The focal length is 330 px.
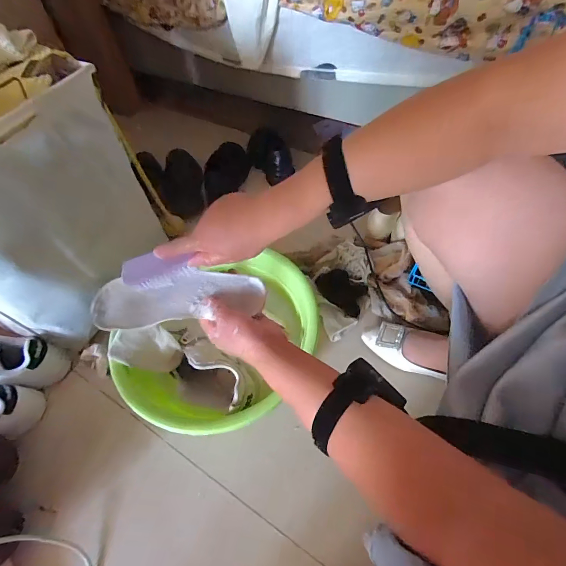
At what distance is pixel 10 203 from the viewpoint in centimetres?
48.5

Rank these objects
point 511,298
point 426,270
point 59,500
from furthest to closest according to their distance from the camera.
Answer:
1. point 59,500
2. point 426,270
3. point 511,298

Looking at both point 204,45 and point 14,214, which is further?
point 204,45

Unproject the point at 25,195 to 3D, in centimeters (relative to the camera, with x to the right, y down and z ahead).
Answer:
(-38.4, -13.1, 49.8)

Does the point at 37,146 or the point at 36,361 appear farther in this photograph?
the point at 36,361

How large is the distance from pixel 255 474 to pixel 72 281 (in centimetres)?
46.8

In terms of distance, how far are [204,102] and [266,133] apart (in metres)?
0.41

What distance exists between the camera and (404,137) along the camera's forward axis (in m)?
0.28

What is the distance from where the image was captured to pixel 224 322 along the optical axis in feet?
1.28

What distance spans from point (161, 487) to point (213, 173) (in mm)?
851

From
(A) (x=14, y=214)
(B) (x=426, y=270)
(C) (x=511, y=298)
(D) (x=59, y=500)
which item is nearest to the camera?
(C) (x=511, y=298)

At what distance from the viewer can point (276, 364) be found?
356 millimetres

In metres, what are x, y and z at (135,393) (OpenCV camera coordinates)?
(-0.229, 0.172, 0.518)

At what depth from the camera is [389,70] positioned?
2.458ft

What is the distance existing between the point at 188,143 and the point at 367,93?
2.667 ft

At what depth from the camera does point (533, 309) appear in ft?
1.09

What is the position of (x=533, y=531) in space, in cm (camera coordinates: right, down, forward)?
(15.1, 15.0, 20.1)

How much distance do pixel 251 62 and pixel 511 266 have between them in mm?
845

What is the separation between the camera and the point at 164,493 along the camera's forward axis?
1.883 ft

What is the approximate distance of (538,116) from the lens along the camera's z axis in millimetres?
232

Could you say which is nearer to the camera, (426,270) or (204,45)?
(426,270)

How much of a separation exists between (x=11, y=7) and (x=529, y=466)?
1.70 meters

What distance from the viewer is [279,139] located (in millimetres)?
1077
